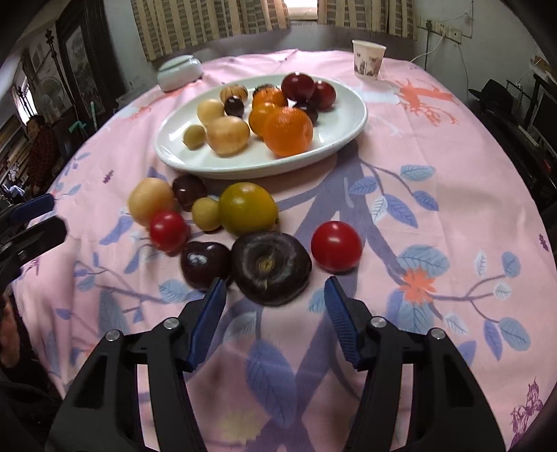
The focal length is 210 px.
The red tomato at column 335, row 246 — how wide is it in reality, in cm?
around 3.2 cm
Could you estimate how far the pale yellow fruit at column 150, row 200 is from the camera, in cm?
around 14.6 cm
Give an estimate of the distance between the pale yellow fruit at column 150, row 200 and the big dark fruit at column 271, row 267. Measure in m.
around 0.108 m
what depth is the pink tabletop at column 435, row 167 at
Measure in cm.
around 16.5 cm
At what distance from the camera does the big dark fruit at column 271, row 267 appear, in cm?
around 11.8 cm
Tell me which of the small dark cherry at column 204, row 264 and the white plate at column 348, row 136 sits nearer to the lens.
the small dark cherry
